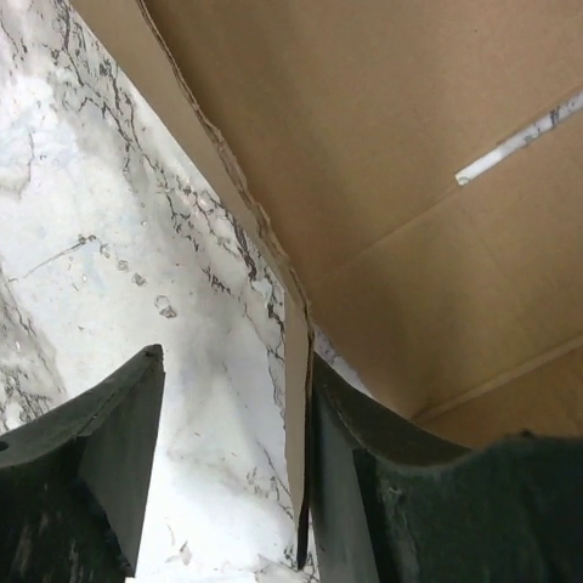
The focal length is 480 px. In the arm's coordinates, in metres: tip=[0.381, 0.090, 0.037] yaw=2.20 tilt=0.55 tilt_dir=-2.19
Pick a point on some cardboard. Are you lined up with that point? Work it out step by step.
Cardboard: at (475, 300)
Spot straight below the gripper: (243, 328)
Gap right in the picture: about 0.075 m
Gap up in the picture: about 0.016 m
Picture right, in the arm's axes = (cos(yaw), sin(yaw)) = (cos(2.20), sin(2.20)) = (-0.589, 0.808)
Picture up, in the arm's axes = (-sin(yaw), cos(yaw)) = (-0.808, -0.589)
Move = gap right * picture right + gap up * picture up = 0.075 * (-0.589, 0.808) + 0.016 * (-0.808, -0.589) = (-0.057, 0.051) m
Target = tip + move = (0.381, 0.090) + (-0.057, 0.051) = (0.324, 0.141) m
Distance to move = sqrt((-0.057)^2 + 0.051^2) = 0.076 m
Lined up (within 0.02 m)? 0.076 >= 0.02, so no
